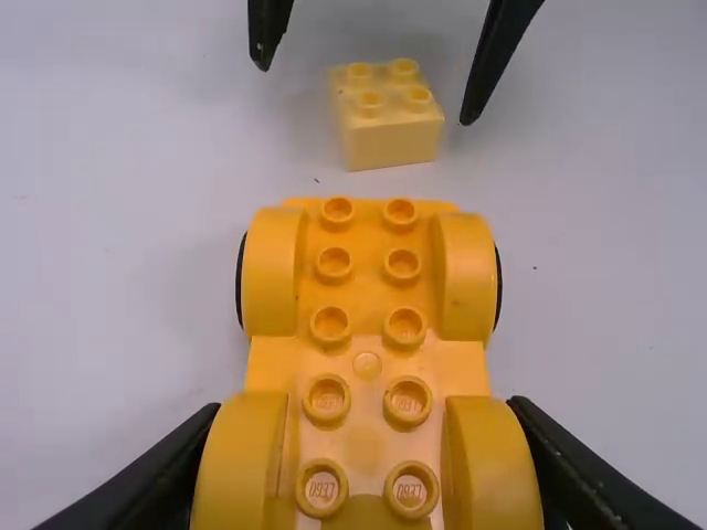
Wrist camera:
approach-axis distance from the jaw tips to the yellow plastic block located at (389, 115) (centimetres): 8
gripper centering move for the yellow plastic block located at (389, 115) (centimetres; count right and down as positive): 1, -6
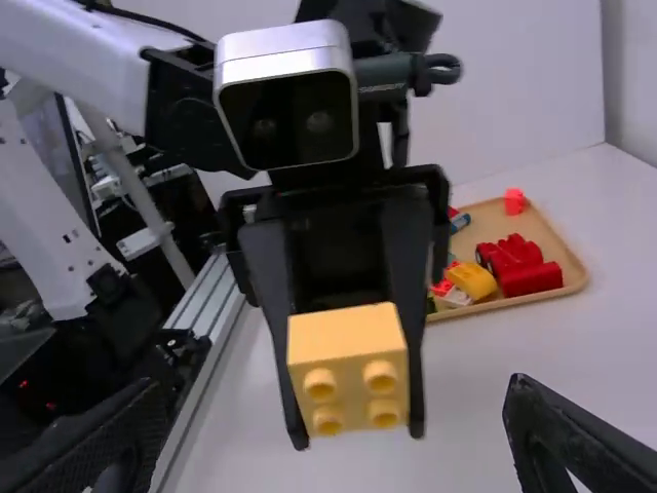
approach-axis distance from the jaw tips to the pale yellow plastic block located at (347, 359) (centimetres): 1
